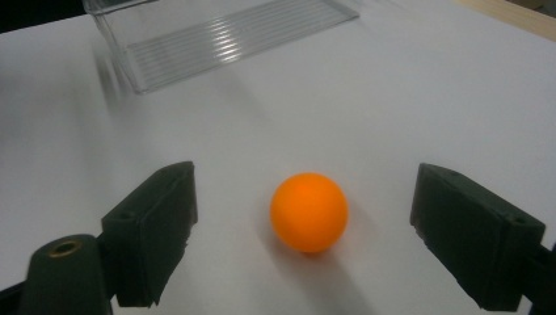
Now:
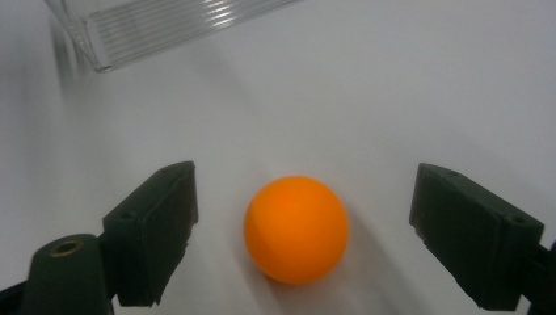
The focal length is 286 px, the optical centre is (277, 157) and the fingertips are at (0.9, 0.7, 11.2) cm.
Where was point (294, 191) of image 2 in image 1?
[307, 184]
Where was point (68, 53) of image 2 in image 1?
[111, 78]
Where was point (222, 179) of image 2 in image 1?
[245, 180]
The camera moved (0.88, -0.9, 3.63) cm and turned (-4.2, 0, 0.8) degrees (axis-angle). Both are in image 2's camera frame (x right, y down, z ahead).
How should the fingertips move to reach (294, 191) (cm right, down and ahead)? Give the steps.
In image 1: (307, 184)
Lens distortion: small
Corrected for the turn = (307, 184) rotated by (4.2, 0, -0.8) degrees = (307, 163)
Shift in y = 163 − 191 = -28 px
Pixels from centre = 163 − 157 = 6 px
Depth = (focal length × move down − pixels from centre × move ahead) ÷ shift = (286 × (-0.9) − 6 × 3.63) ÷ (-28) = (-257.4 − 21.78) ÷ (-28) = -279.18 ÷ (-28) = 10.0 cm
Right of the camera = (x − centre x) × depth ÷ focal length = (294 − 277) × 10.0 ÷ 286 = 0.6 cm
Down from the camera = (y − centre y) × depth ÷ focal length = (191 − 157) × 10.0 ÷ 286 = 1.2 cm
From the fingertips = (right, down, depth) − fingertips = (0.6, 1.2, 10.0) − (0.9, 0.7, 11.2) = (-0.3, 0.5, -1.2) cm
Would the fingertips close on that exact spot? yes
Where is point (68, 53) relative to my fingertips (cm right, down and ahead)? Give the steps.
In image 1: (111, 78)
Lens distortion: small
Corrected for the turn = (111, 78) rotated by (4.2, 0, -0.8) degrees = (106, 57)
Shift in x = 106 − 68 = 38 px
Pixels from centre = 106 − 277 = -171 px
Depth = (focal length × move right − pixels from centre × move ahead) ÷ shift = (286 × 0.88 − (-171) × 3.63) ÷ 38 = (251.68 − (-620.73)) ÷ 38 = 872.41 ÷ 38 = 23.0 cm
Right of the camera ≈ -17.0 cm
Down from the camera ≈ -8.5 cm
From the fingertips = (right, down, depth) − fingertips = (-17.0, -8.5, 23.0) − (0.9, 0.7, 11.2) = (-17.9, -9.2, 11.8) cm
Would the fingertips close on that exact spot? no
